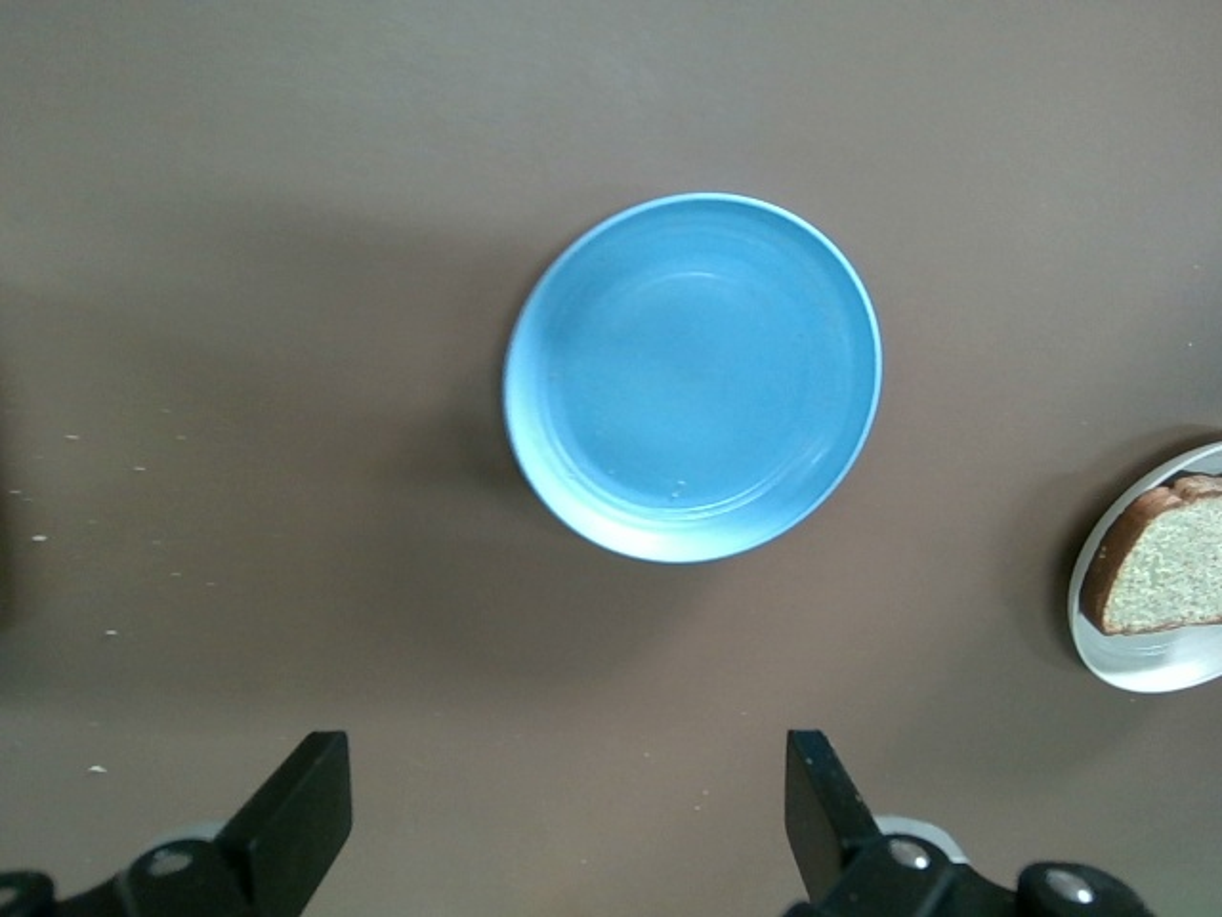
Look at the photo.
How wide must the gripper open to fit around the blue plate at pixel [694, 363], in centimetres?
Approx. 19.7 centimetres.

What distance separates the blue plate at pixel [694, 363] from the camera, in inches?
Approx. 15.7 inches.

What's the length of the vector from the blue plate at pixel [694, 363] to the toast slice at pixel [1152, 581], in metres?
Approx. 0.340 metres.

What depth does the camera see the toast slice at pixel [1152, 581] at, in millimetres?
Approx. 475 millimetres.

